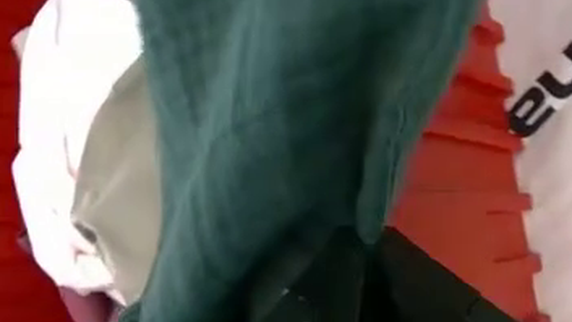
> Looking at this photo, what's the depth of pixel x=461, y=296? Reply in plain English.
It's roughly 7.4 cm from the lens.
> Please compute the straight-line distance between pixel x=527, y=224 and pixel x=490, y=216. Reply in plain English.
Close to 4.2 cm.
> what depth is pixel x=459, y=151 at
Reply in plain English.
About 24.3 cm.
